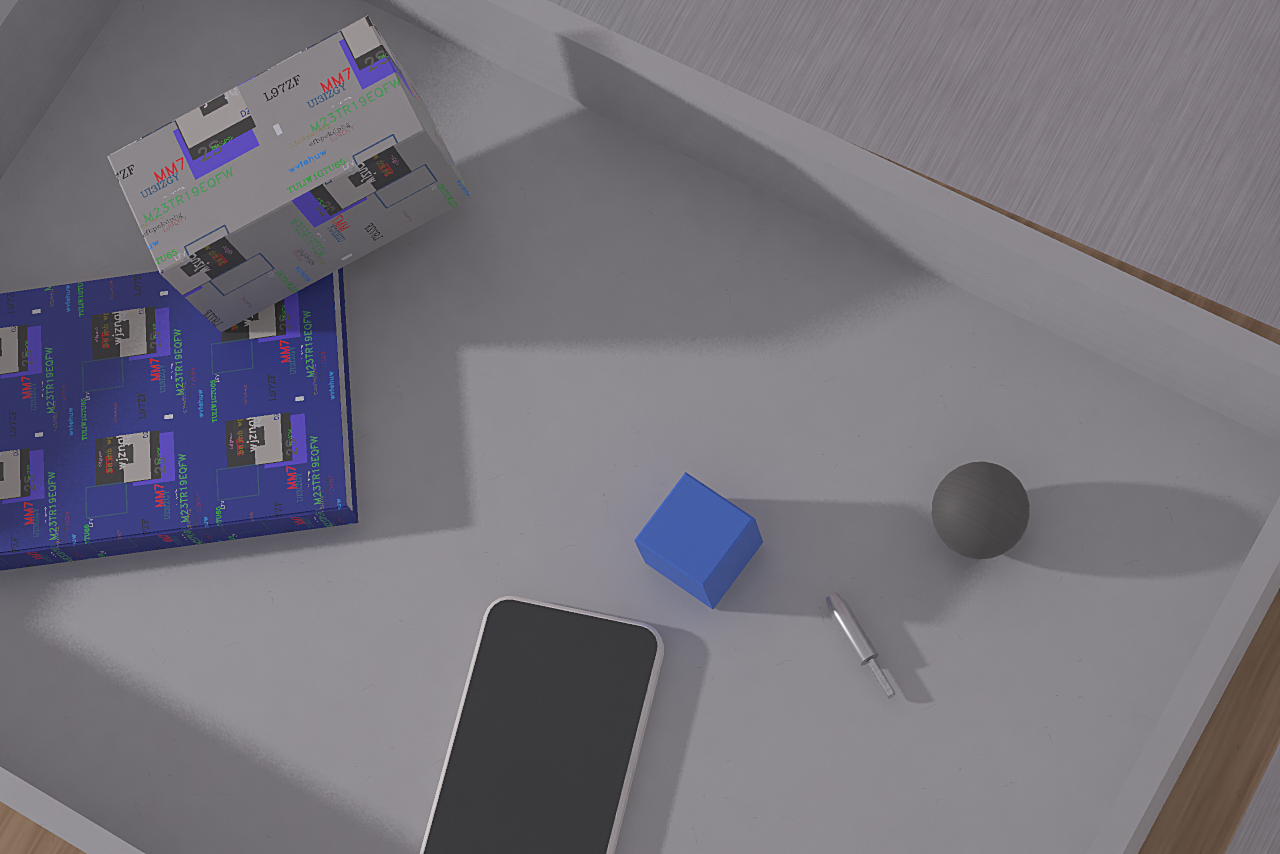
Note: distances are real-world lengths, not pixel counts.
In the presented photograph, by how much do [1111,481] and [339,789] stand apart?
1.129 feet

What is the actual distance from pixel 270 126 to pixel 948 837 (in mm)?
400

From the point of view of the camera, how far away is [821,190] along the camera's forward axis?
46.67 inches

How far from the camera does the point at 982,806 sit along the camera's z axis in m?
1.127

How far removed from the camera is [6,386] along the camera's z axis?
1.225 metres

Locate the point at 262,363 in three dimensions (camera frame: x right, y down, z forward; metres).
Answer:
(-0.163, -0.027, 1.212)

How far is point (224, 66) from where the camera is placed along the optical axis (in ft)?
4.222

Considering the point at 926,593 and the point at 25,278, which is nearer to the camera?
the point at 926,593

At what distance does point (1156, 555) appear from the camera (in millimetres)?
1151

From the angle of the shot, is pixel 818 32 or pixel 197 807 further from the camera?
pixel 818 32

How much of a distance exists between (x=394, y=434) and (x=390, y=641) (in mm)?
92

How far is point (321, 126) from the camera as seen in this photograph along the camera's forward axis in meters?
1.153

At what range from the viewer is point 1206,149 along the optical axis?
6.741 feet

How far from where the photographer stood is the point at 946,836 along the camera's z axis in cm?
112.5

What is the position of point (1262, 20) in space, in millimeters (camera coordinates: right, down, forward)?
(461, -301, 2082)

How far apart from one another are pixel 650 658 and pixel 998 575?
147 mm

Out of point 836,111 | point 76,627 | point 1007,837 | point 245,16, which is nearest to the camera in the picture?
point 1007,837
